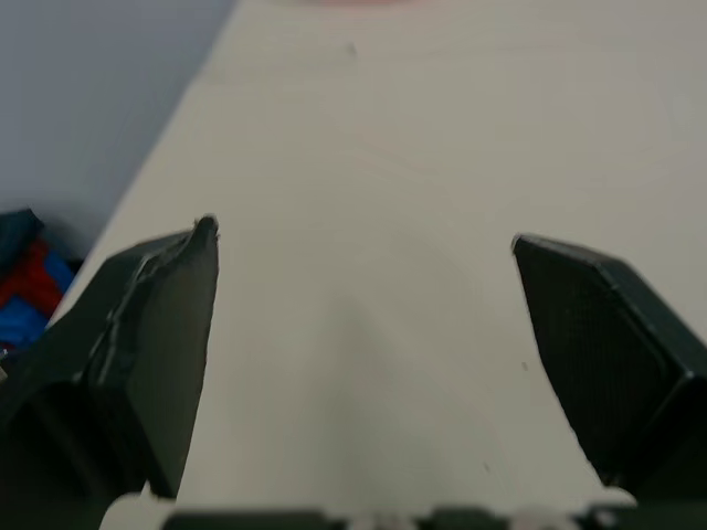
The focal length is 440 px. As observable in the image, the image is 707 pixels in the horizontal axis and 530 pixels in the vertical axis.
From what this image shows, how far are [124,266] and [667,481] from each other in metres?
0.085

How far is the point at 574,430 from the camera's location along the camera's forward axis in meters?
0.076

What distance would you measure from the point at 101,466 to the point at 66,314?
0.022 meters

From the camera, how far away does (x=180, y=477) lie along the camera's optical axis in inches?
2.77

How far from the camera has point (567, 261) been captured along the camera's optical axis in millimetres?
79

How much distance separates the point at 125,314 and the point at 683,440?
78mm

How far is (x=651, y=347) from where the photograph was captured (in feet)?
0.196

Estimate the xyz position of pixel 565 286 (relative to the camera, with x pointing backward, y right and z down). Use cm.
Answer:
(-7.9, 3.9, 0.4)

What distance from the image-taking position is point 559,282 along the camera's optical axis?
0.081 m

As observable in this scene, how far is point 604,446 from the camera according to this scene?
6.9 cm

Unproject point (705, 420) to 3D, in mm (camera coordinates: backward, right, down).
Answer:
(-55, 45, 20)

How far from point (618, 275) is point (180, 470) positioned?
0.254ft

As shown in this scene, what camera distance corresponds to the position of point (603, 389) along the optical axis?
6.8 cm

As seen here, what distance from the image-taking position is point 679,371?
56 millimetres

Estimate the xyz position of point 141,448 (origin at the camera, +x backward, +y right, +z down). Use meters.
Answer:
(-0.061, -0.030, 0.026)

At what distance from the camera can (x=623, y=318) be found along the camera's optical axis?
0.210ft
